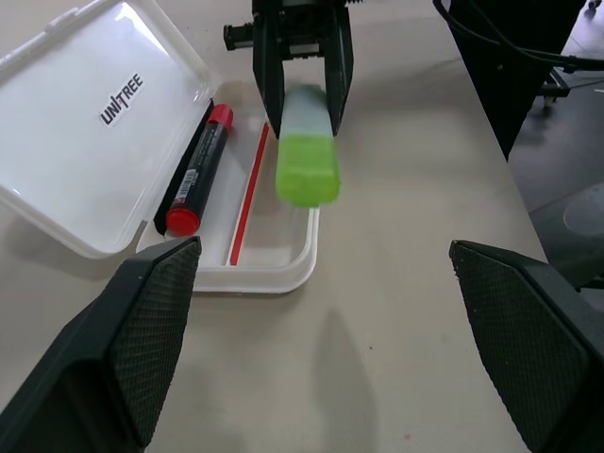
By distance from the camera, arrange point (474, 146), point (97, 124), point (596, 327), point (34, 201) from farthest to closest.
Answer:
point (474, 146) → point (97, 124) → point (34, 201) → point (596, 327)

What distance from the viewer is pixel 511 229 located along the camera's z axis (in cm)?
19.3

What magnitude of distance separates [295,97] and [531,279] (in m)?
0.170

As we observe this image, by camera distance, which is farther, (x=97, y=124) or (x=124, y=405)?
(x=97, y=124)

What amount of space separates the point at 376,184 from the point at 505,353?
15.4 cm

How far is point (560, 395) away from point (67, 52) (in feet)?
0.767

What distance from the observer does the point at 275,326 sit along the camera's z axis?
0.537 feet

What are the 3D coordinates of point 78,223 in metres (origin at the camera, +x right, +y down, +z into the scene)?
(-0.096, -0.003, 0.160)

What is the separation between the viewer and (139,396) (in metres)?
0.066

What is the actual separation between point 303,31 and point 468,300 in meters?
0.178

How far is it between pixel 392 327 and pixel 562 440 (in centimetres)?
9.7

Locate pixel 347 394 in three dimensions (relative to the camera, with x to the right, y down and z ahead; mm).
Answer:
(18, 63, 142)

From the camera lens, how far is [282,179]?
151 mm

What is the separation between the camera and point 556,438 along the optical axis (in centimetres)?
6.4

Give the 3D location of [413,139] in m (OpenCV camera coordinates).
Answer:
(0.077, -0.062, 0.253)

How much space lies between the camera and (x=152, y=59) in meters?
0.243

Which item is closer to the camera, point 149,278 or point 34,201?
point 149,278

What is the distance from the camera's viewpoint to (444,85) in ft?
0.989

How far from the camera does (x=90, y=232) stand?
164 millimetres

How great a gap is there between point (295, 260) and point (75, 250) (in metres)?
0.094

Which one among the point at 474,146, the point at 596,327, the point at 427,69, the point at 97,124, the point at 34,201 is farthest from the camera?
the point at 427,69

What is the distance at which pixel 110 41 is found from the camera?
0.703 feet

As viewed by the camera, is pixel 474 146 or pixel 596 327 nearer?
pixel 596 327
